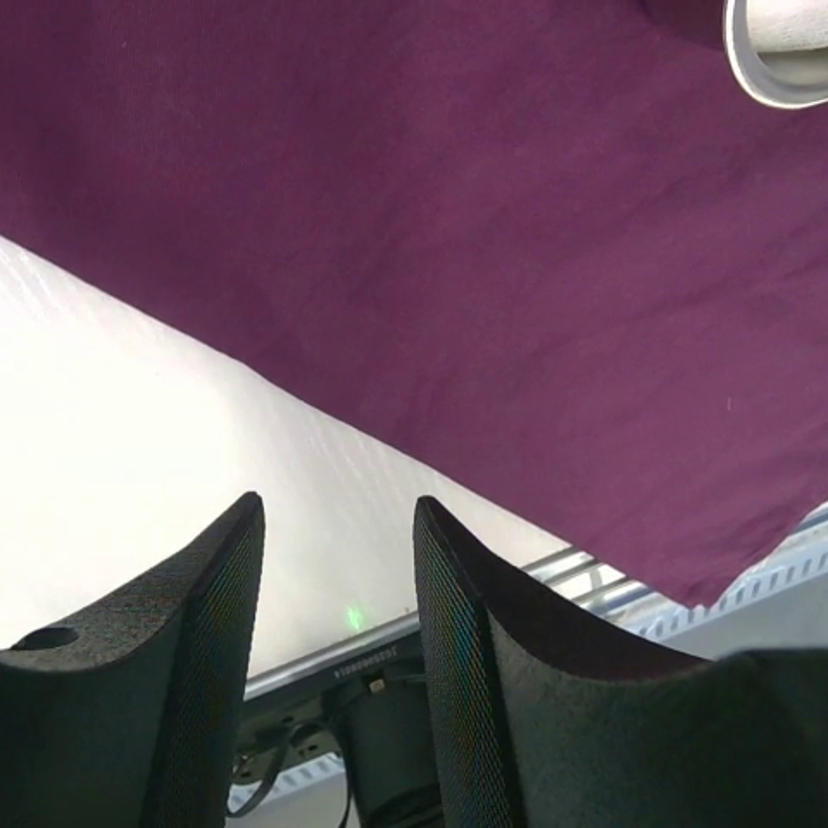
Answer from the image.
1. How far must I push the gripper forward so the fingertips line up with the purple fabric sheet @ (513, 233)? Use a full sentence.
Measured along the approach axis, the fingertips are short of the purple fabric sheet by 97 mm.
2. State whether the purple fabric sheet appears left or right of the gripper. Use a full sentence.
From the hand's current position, the purple fabric sheet is to the right.
